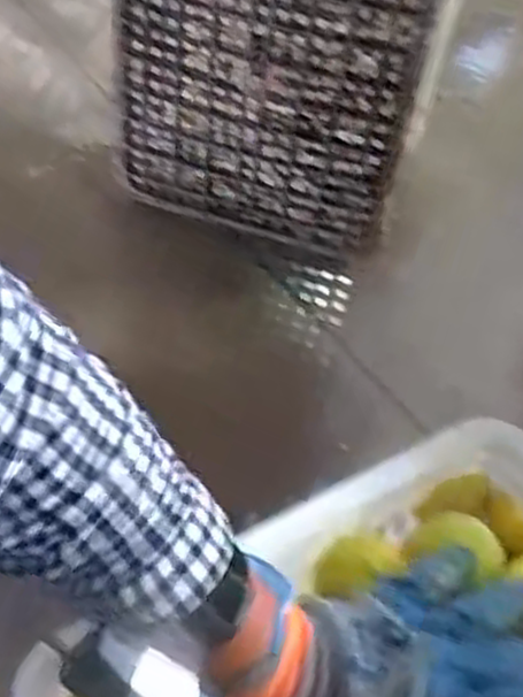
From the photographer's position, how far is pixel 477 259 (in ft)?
3.390

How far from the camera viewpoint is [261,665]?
449 millimetres

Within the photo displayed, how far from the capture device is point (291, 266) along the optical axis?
1033 mm

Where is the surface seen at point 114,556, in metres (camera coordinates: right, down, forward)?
(-0.065, 0.090, 0.399)

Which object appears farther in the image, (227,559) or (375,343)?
(375,343)

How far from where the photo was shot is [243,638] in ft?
1.482

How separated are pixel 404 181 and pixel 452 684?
0.764 m

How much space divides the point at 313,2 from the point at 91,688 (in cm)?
62.4

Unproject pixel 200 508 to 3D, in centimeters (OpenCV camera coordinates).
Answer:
(-2.9, 7.4, 42.4)

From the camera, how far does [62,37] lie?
1222 mm

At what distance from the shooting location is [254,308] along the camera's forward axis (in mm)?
1015

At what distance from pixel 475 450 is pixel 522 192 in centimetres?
57.2

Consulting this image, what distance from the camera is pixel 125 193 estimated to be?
107.5cm

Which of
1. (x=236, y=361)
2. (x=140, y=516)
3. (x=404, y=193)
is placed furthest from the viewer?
(x=404, y=193)

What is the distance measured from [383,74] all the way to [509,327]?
338mm

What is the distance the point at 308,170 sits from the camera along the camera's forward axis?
96.1 centimetres

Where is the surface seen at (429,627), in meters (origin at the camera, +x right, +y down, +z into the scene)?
(0.088, 0.145, 0.481)

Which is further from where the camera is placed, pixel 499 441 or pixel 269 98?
pixel 269 98

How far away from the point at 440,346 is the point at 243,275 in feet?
0.801

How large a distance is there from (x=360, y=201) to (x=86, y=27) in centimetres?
52.7

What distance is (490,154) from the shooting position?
1.072 meters

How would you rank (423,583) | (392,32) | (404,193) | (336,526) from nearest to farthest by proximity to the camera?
(423,583)
(336,526)
(392,32)
(404,193)

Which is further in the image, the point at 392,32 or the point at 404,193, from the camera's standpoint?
the point at 404,193
